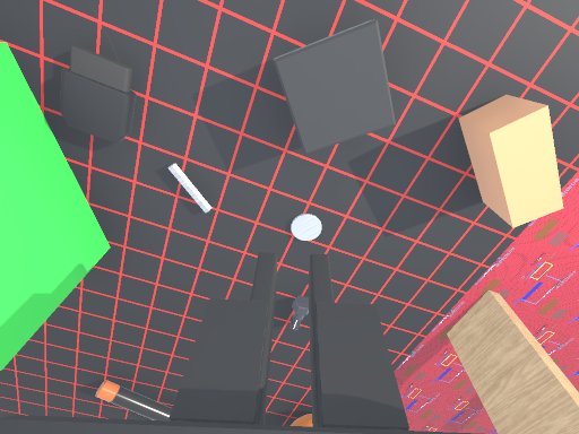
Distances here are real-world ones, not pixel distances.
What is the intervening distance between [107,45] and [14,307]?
13.0 centimetres

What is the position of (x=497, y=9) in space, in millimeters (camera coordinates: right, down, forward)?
(94, -94, 140)

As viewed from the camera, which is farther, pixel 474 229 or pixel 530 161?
pixel 474 229

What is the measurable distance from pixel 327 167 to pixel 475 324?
1.475 metres

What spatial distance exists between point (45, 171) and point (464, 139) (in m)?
0.226

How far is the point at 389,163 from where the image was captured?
0.582 ft

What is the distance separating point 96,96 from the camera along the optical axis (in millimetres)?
151

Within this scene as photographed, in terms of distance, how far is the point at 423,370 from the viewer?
161.3 cm

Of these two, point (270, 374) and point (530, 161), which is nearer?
point (530, 161)

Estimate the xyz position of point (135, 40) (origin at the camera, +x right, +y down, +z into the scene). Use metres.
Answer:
(-0.074, -0.085, 0.148)

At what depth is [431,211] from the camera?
193 millimetres

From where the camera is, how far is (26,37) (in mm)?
149

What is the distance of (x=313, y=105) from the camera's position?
14.0cm

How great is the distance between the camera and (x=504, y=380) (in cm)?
113.3

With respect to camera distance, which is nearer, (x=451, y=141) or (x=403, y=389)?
(x=451, y=141)

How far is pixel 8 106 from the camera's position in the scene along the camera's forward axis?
0.481ft

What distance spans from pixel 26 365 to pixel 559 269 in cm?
167.3
